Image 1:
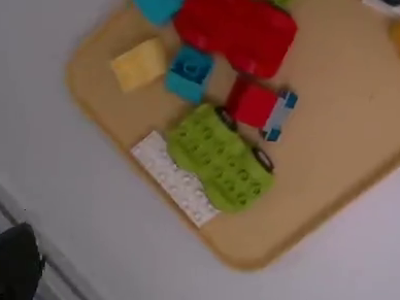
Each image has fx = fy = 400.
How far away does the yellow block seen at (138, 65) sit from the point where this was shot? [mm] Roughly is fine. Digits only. 352
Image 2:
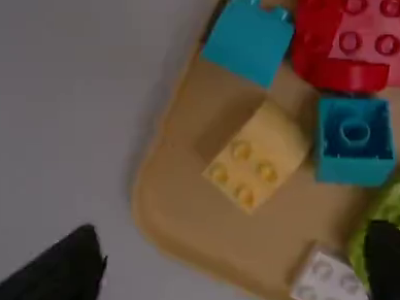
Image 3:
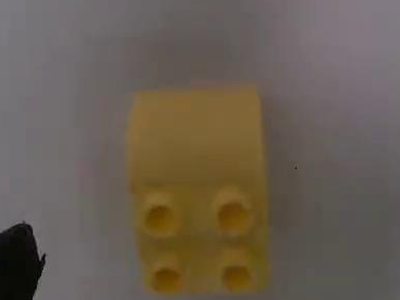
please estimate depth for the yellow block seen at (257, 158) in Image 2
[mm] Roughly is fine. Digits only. 194
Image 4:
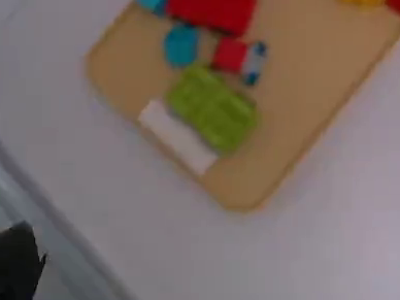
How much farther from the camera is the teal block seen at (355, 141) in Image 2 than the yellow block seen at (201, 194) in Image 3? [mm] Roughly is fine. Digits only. 92
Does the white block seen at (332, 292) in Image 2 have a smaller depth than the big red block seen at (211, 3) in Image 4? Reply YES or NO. YES
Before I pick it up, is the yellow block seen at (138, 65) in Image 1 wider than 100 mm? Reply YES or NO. NO
